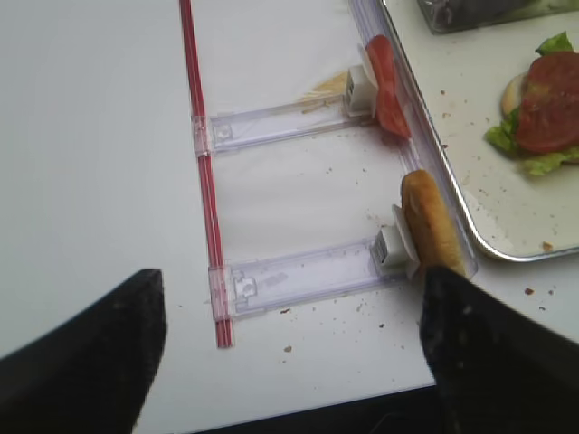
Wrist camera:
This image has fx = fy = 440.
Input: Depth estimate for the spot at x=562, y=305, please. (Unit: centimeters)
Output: Depth: 30.6 cm.
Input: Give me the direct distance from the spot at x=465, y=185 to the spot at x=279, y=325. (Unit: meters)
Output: About 0.179 m apart.
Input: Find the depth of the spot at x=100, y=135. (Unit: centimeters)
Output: Roughly 38.8 cm.
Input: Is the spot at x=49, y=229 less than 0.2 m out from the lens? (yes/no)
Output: No.
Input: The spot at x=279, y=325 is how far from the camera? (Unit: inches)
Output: The depth is 12.2 in.
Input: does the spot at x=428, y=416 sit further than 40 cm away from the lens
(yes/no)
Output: No.
